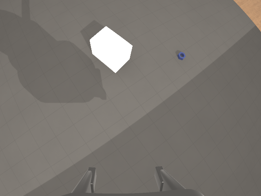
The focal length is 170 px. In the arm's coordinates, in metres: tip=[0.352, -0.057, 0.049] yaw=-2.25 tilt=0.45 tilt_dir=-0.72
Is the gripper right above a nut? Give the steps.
Nut: at (182, 55)
Going straight down, the gripper lands at: (120, 159)
Error right in the image ≈ 0.115 m
Error up in the image ≈ 0.180 m
Image right, in the arm's axes = (cos(yaw), sin(yaw)) = (cos(-2.25), sin(-2.25)) = (-0.628, -0.778)
Image up, in the arm's axes = (-sin(yaw), cos(yaw)) = (0.778, -0.628)
Move = error right · image right + error up · image up = 0.115 · (-0.628, -0.778) + 0.180 · (0.778, -0.628) = (0.068, -0.203) m
Goal = tip + move = (0.352, -0.057) + (0.068, -0.203) = (0.420, -0.260) m
Length of the move = √(0.068² + (-0.203)²) = 0.214 m
Lined up (within 0.02 m)? 0.214 ≥ 0.02, so no
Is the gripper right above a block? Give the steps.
Block: at (111, 49)
Going straight down, the gripper lands at: (120, 159)
Error right in the image ≈ -0.016 m
Error up in the image ≈ 0.159 m
Image right, in the arm's axes = (cos(yaw), sin(yaw)) = (cos(-2.25), sin(-2.25)) = (-0.628, -0.778)
Image up, in the arm's axes = (-sin(yaw), cos(yaw)) = (0.778, -0.628)
Move = error right · image right + error up · image up = -0.016 · (-0.628, -0.778) + 0.159 · (0.778, -0.628) = (0.134, -0.087) m
Goal = tip + move = (0.352, -0.057) + (0.134, -0.087) = (0.486, -0.144) m
Length of the move = √(0.134² + (-0.087)²) = 0.160 m
Lined up (within 0.02 m)? 0.160 ≥ 0.02, so no
